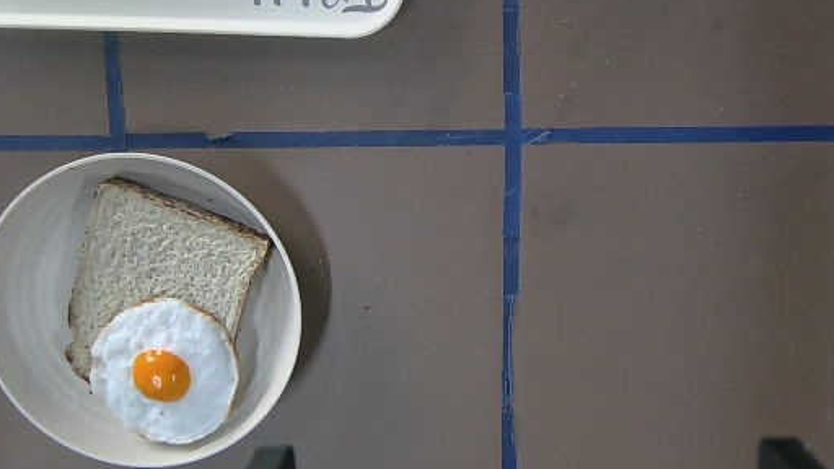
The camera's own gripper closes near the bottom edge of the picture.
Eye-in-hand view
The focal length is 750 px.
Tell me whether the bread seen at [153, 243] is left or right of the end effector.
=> Left.
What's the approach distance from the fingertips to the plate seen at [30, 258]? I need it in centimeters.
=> 31.1 centimeters.
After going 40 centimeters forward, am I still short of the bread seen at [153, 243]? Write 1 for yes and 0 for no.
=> 0
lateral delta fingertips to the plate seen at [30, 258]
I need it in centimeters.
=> Left by 28.6 centimeters.
